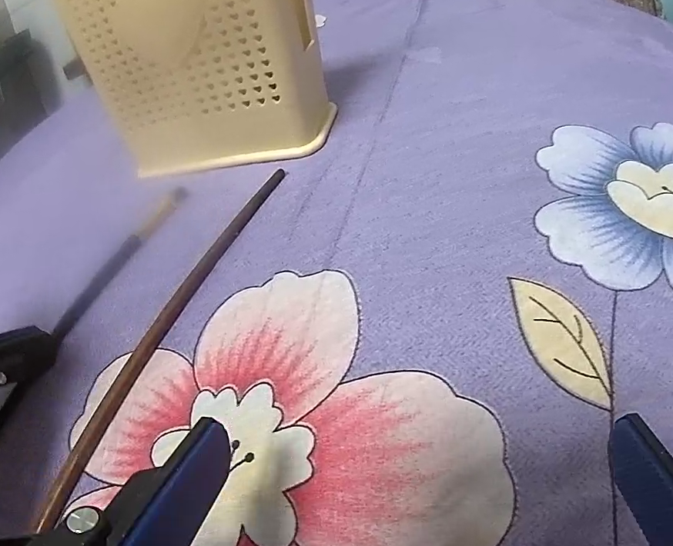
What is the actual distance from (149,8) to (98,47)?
0.147ft

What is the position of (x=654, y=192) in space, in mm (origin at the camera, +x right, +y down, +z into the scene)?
(144, -39, 180)

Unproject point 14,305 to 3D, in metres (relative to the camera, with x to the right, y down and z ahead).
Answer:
(-0.199, 0.018, 0.240)

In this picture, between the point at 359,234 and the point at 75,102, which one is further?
the point at 75,102

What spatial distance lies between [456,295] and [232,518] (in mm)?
110

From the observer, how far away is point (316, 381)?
6.24 inches

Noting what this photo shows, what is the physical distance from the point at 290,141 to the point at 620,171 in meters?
0.174

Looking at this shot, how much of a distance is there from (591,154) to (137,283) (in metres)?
0.235

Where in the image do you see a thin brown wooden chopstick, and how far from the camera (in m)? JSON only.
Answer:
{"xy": [159, 324], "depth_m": 0.193}

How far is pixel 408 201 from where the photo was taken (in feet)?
0.697

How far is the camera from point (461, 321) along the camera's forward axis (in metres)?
0.161

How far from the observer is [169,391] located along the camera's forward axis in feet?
0.558

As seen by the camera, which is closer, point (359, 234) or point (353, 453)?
point (353, 453)

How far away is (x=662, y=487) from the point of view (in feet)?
0.232

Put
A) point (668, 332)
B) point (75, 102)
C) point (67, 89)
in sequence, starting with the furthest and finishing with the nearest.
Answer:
point (67, 89) → point (75, 102) → point (668, 332)

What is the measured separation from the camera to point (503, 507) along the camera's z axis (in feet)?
0.371

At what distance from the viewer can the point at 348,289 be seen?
0.184 m

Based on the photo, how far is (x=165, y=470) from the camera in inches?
3.55
